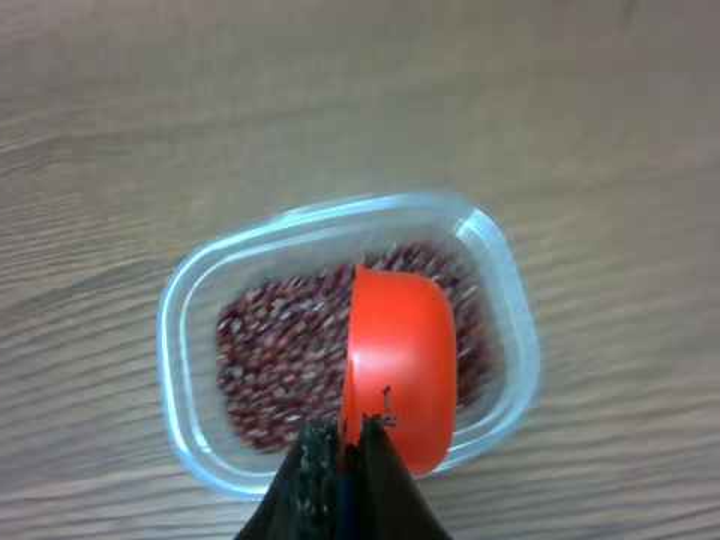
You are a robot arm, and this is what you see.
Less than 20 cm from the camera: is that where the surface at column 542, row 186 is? no
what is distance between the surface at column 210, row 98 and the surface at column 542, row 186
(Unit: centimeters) 22.4 cm
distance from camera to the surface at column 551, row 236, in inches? 11.4 in
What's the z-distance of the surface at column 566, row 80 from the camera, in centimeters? 31.6 cm
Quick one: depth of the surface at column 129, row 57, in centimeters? 34.0 cm
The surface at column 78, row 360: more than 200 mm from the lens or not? yes
